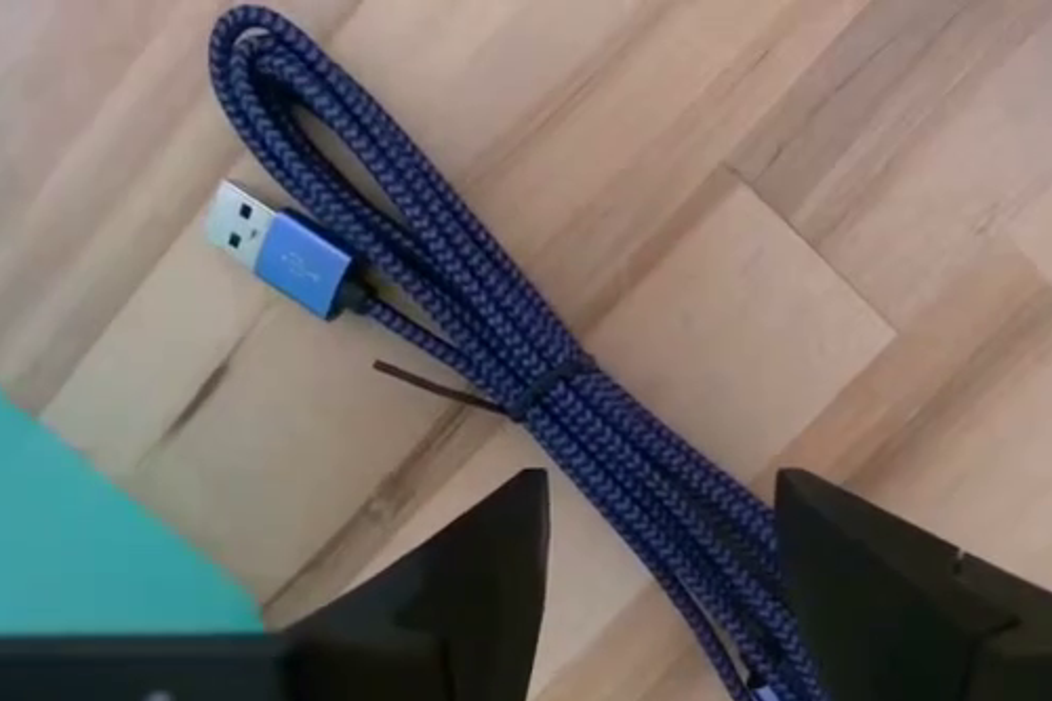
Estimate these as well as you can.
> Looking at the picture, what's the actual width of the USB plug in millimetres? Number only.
14
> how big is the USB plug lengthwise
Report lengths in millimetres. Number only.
33
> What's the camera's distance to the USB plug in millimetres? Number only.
125
